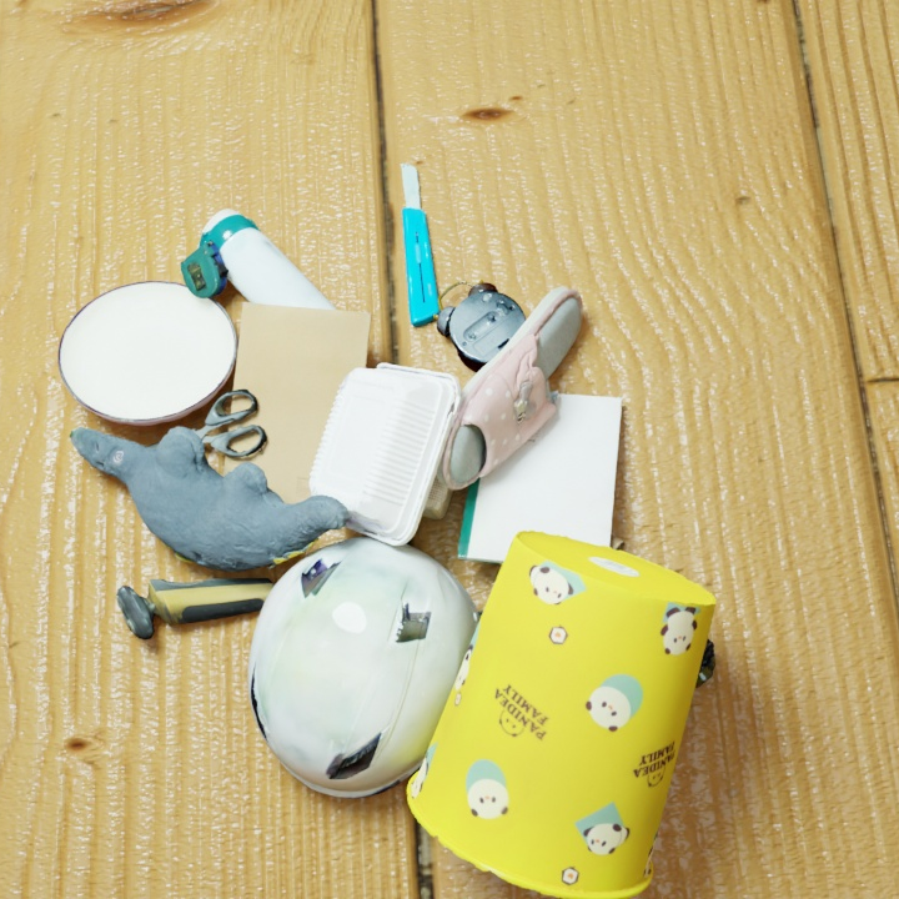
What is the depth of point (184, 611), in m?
1.161
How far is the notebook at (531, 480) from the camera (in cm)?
118.2
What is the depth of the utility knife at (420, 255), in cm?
129.8
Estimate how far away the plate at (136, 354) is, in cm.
125.6
